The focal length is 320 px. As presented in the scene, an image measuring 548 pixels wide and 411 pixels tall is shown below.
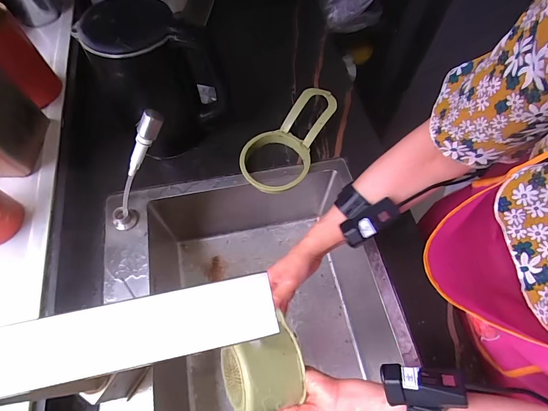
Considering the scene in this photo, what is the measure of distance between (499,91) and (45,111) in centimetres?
68.5

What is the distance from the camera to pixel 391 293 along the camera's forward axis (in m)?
0.500

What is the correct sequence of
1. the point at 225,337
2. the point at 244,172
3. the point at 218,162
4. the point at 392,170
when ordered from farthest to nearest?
the point at 218,162
the point at 244,172
the point at 392,170
the point at 225,337

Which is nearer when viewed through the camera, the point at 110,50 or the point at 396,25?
the point at 110,50

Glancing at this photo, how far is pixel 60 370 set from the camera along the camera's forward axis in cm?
13.7

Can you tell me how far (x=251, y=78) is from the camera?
2.935 feet

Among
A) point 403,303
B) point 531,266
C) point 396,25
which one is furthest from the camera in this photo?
point 396,25

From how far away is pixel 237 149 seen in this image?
0.643 metres

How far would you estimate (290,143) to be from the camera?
2.021 ft

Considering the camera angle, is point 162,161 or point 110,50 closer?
point 110,50

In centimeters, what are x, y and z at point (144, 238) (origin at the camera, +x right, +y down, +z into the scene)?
(-22.0, 5.7, 53.4)

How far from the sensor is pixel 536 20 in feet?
0.775

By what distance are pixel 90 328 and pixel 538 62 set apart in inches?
13.35

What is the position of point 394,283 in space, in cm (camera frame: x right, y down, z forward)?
(19.4, 12.6, 51.1)

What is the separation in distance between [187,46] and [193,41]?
0.036 ft

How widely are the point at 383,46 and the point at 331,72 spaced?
7.85 inches

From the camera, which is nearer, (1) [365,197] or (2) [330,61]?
(1) [365,197]

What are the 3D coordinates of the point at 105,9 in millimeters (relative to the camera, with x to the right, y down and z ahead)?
(-233, -271, 441)

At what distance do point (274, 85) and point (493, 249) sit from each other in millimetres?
731

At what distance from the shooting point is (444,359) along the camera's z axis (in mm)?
453

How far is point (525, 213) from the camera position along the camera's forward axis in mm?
247

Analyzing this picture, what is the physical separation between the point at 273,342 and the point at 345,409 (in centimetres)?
11.2

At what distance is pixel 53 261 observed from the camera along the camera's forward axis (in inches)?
18.43
